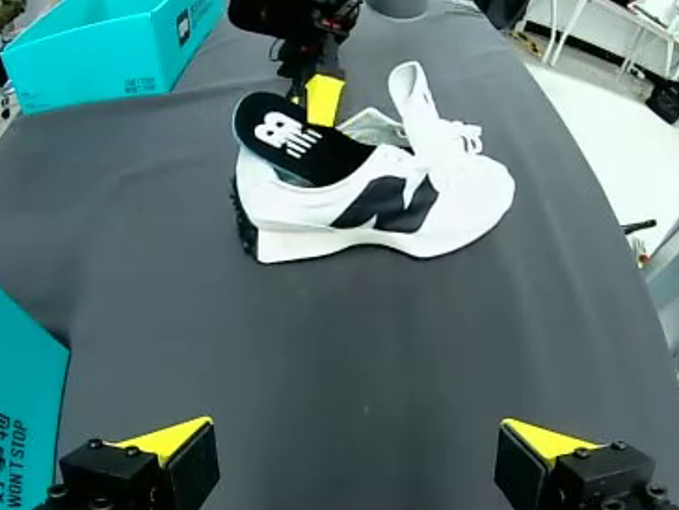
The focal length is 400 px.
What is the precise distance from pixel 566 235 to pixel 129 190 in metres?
0.526

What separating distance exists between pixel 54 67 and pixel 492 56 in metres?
0.808

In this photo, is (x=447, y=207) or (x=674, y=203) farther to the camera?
(x=674, y=203)

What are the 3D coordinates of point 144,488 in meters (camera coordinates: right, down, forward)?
(-0.039, 0.045, 0.060)

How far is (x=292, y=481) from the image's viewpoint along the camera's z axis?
0.259m

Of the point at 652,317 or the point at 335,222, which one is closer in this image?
the point at 335,222

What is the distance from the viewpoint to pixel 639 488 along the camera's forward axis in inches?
2.17

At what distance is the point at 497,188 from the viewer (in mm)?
387

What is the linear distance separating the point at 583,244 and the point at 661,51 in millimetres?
4455

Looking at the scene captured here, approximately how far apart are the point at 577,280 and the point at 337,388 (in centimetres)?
29.9

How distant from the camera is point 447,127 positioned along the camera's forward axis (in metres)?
0.352

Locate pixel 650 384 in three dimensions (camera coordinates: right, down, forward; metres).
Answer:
(0.347, 0.140, 0.321)

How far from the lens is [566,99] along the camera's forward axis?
2.239 m

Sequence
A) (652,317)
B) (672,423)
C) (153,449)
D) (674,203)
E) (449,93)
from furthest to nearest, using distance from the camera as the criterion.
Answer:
(674,203) → (449,93) → (652,317) → (672,423) → (153,449)

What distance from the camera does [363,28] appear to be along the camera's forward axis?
2.308 ft

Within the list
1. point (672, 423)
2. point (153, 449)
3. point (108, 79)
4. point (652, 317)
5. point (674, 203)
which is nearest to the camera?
point (153, 449)

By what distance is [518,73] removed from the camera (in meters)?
0.677

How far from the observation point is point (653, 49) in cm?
274.0

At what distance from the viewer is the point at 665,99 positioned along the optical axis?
2421mm

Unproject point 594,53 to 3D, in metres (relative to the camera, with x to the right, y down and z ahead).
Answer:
(2.546, -2.117, 2.999)

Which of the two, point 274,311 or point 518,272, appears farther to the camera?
point 518,272

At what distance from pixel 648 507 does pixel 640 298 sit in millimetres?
464

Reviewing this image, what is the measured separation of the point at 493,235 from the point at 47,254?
19.69 inches
